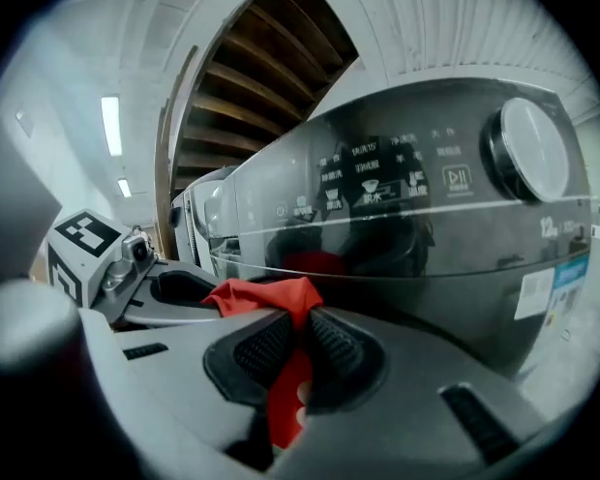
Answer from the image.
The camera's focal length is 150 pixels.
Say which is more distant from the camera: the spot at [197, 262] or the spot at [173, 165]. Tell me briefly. The spot at [173, 165], I'd say.
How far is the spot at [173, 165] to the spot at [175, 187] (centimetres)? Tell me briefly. I get 25.5 centimetres.
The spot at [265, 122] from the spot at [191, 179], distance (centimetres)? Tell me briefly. Somewhere around 99.6 centimetres.
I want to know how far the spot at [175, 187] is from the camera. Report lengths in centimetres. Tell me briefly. Its depth is about 115.0 centimetres.
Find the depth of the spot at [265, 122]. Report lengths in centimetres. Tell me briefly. Close to 124.5 centimetres.
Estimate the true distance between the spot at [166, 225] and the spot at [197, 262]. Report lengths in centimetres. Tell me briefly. 97.8 centimetres or so.
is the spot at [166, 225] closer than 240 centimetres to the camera Yes
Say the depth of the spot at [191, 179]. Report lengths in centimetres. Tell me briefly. Approximately 126.4 centimetres.
